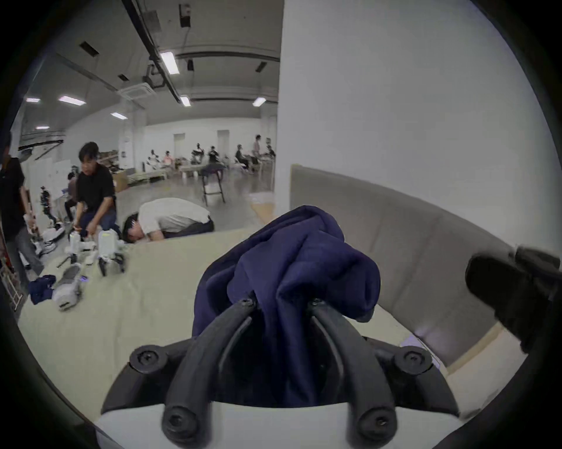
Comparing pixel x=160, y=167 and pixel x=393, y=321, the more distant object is pixel x=160, y=167.
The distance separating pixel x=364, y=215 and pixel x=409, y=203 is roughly 169 mm.
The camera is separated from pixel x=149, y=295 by 447 mm.
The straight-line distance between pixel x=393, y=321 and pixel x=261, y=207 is 2557 mm.
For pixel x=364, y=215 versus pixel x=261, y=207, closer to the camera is pixel x=364, y=215.
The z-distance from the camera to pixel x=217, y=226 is 2188 mm.
